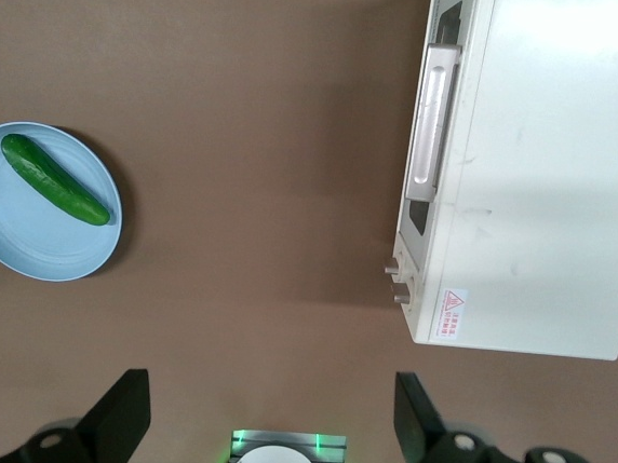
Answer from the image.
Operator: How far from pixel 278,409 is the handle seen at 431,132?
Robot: 53.4cm
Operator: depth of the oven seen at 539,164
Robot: 35.0cm
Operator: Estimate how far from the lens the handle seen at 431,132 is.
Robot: 35.9cm
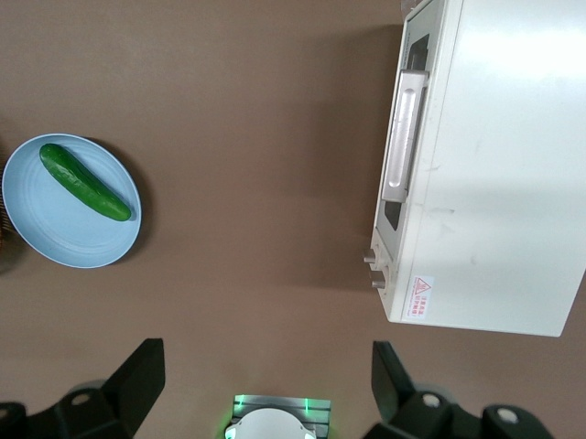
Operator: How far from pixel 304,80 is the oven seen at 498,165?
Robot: 30.1cm
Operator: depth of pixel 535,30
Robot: 31.0cm
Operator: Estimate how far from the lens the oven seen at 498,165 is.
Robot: 34.9cm
